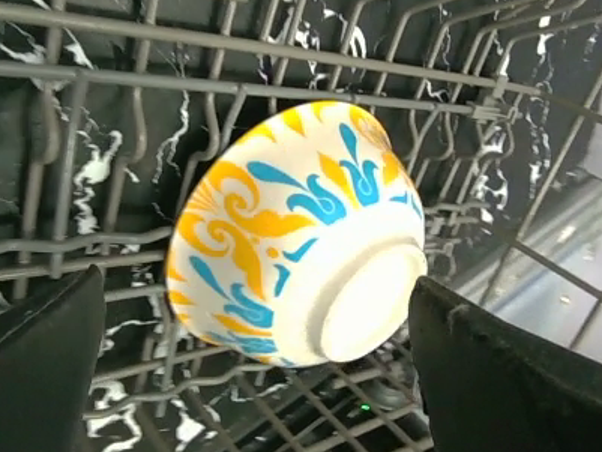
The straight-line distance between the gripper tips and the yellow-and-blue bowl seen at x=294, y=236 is 5.7 centimeters.
